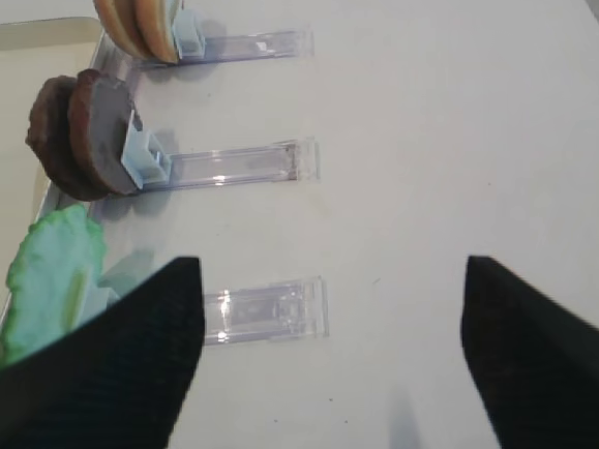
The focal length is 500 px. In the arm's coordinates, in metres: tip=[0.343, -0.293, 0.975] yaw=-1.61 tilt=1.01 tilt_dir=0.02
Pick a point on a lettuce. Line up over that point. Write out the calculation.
Lettuce: pixel (58, 262)
Where the gripper would land: (362, 440)
Error right in the image ≈ -0.162 m
Error up in the image ≈ 0.079 m
Image right, in the arm's axes = (cos(yaw), sin(yaw)) = (cos(-1.61), sin(-1.61)) = (-0.039, -0.999)
Image up, in the arm's axes = (-sin(yaw), cos(yaw)) = (0.999, -0.039)
Move = error right × image right + error up × image up = -0.162 × (-0.039, -0.999) + 0.079 × (0.999, -0.039) = (0.085, 0.159) m
Target = tip + move = (0.343, -0.293) + (0.085, 0.159) = (0.428, -0.134) m
Length of the move = √(0.085² + 0.159²) = 0.180 m
Lined up before the move (within 0.02 m)? 0.180 ≥ 0.02, so no
